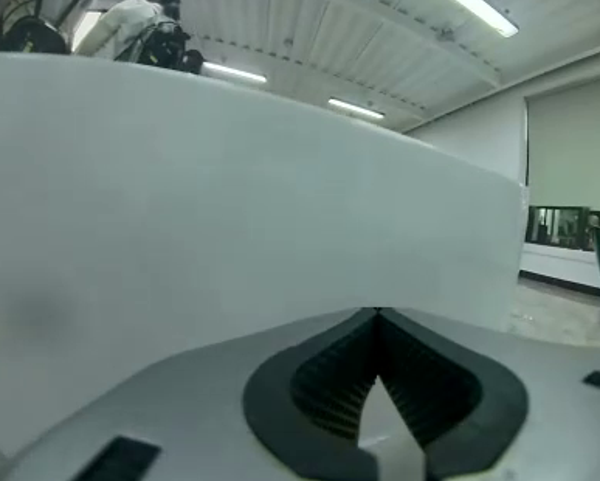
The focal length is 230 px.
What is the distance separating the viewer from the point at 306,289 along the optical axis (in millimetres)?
211

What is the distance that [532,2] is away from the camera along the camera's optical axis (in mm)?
762

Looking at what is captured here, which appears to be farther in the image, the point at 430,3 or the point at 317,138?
the point at 430,3

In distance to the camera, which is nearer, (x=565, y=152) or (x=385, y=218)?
(x=385, y=218)

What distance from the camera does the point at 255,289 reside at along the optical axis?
20.7cm

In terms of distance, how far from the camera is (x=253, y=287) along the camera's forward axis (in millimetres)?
207

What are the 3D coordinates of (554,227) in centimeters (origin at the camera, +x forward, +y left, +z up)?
(175.0, -294.7, -1.2)

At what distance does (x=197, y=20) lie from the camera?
280.6 centimetres

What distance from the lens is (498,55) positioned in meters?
1.683

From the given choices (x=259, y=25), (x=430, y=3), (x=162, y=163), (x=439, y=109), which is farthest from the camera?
(x=439, y=109)

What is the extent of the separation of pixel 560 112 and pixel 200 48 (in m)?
6.005

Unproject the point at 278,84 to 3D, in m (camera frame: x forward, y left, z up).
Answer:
(4.351, 0.626, 3.198)

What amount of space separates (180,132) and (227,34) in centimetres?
451.6

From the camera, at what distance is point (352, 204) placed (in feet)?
0.638

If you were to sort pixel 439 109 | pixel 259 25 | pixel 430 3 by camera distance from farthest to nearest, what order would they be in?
pixel 439 109 > pixel 259 25 > pixel 430 3

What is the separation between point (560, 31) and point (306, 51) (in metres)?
3.695

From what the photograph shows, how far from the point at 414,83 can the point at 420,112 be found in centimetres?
95.4

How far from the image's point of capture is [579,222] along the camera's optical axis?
4.698 ft

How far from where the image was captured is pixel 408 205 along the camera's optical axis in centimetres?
19.9

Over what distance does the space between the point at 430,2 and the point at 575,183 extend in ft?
9.061

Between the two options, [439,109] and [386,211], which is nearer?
[386,211]

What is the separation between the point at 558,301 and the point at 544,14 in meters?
2.981

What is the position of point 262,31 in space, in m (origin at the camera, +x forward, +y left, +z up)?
(2.836, 0.799, 3.102)
